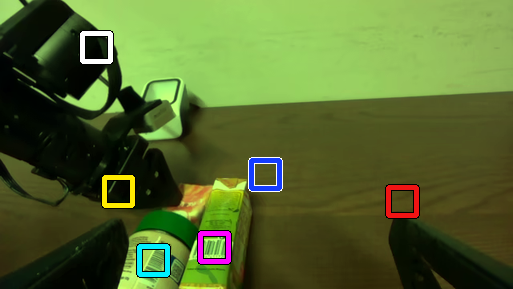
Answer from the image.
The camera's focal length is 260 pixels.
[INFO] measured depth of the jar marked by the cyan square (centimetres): 20.5
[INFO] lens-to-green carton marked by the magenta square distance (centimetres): 21.9
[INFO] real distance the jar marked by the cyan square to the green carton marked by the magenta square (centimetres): 4.9
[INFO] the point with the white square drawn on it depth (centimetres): 22.8
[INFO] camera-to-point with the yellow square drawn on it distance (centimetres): 23.5
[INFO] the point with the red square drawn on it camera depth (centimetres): 31.9
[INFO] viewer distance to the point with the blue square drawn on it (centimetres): 39.1
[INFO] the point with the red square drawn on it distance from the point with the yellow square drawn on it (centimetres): 31.9
